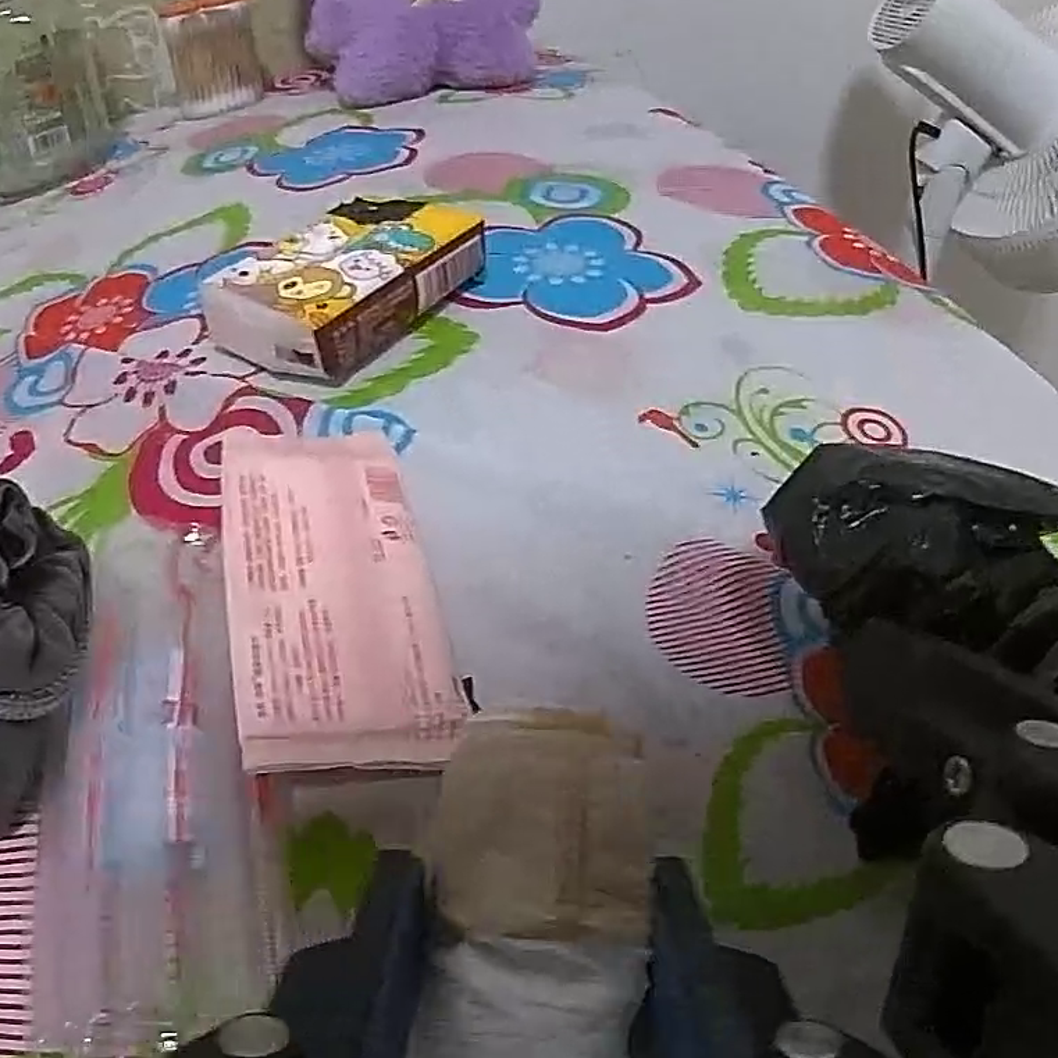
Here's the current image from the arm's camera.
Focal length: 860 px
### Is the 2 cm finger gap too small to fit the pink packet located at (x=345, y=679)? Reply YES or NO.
YES

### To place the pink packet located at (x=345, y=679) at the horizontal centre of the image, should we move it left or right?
right

